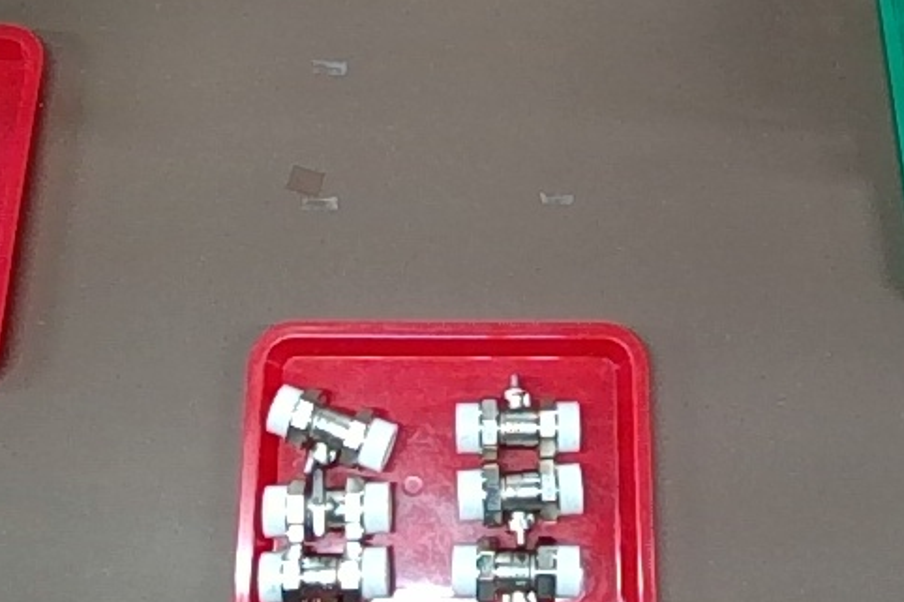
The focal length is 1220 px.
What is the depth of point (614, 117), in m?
1.132
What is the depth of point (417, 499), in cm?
102.0
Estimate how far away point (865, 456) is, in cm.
103.0
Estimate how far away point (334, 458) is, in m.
0.999
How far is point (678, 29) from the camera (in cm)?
115.9
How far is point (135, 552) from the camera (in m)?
1.003
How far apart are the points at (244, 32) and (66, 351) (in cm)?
33.2
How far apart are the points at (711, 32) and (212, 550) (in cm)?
63.9
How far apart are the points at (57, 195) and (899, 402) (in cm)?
76.4
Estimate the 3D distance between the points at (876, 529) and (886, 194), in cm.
29.2
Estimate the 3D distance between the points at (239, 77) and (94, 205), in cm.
17.4
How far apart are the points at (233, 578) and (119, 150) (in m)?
0.396
